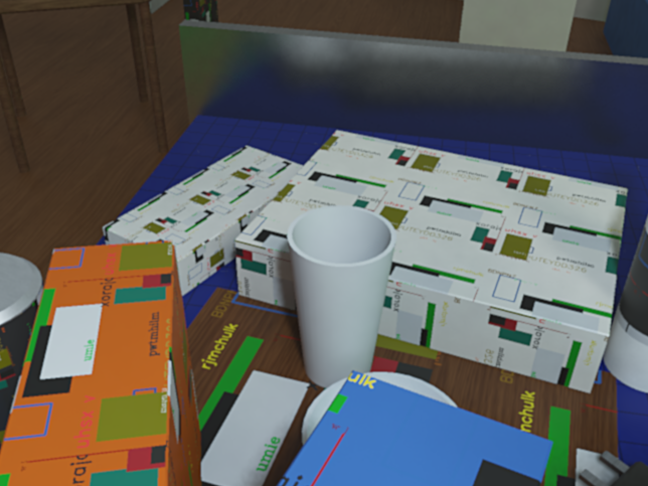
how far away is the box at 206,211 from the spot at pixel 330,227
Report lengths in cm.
17.2 cm
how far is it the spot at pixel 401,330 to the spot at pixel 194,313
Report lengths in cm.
16.2 cm
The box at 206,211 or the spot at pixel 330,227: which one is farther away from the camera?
The box at 206,211
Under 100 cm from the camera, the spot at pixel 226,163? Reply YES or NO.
YES
